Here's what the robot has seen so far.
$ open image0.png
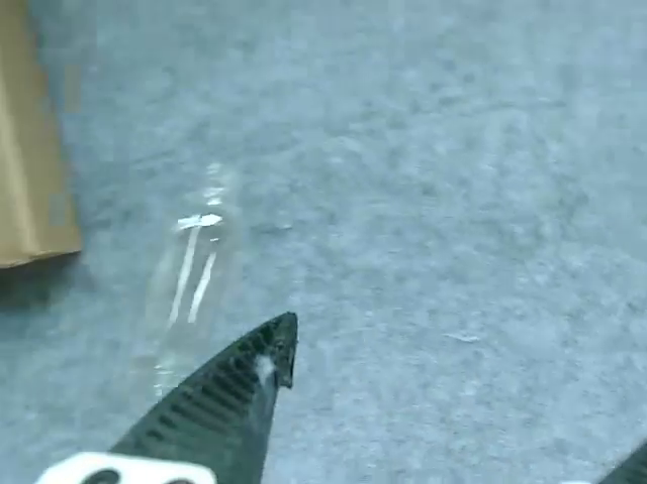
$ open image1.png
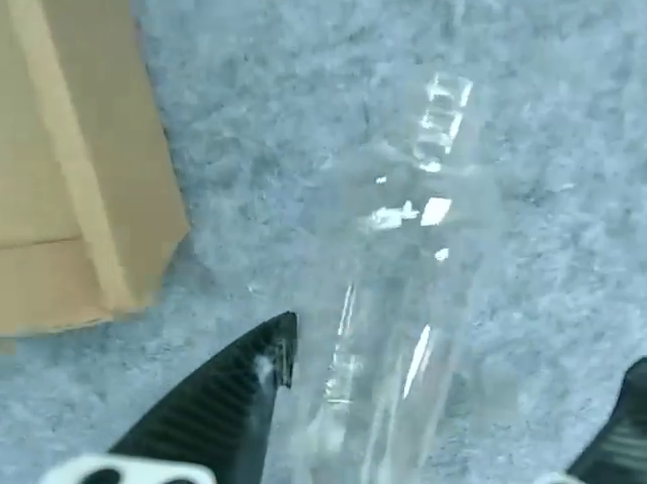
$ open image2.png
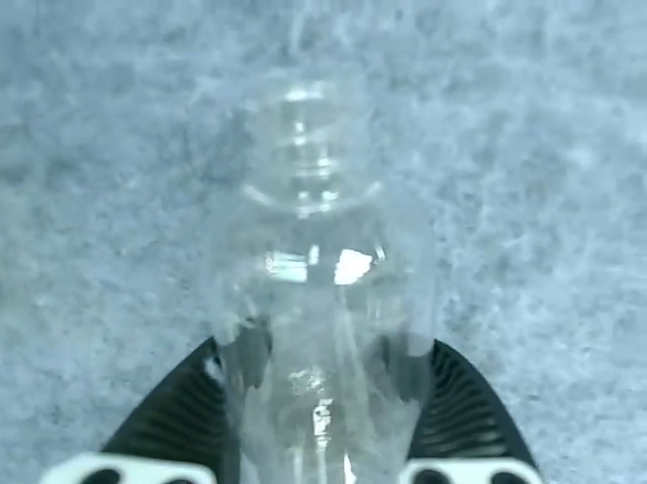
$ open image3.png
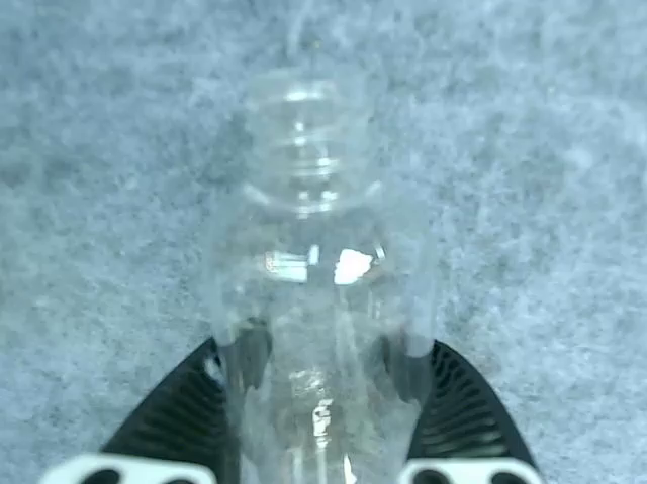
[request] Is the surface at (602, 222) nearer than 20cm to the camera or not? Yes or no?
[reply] yes
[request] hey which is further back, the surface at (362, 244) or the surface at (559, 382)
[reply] the surface at (559, 382)
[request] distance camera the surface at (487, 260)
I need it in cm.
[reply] approximately 10.3cm
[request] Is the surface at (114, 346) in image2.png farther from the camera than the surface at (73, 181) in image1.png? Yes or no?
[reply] yes
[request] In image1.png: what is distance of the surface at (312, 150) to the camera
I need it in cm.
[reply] approximately 11.7cm
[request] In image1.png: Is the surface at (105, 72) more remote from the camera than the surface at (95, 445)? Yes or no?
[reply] no
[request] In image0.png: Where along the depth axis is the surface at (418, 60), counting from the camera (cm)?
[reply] approximately 22.8cm
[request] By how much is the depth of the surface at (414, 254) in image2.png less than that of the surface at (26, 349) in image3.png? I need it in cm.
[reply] 2.5cm
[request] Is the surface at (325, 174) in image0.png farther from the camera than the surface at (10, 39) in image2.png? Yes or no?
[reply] yes
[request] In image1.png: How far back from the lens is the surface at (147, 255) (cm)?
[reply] approximately 9.7cm
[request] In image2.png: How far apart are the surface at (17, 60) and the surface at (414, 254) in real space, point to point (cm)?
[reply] approximately 8.9cm
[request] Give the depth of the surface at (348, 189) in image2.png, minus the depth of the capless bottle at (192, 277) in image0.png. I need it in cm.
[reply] -13.4cm
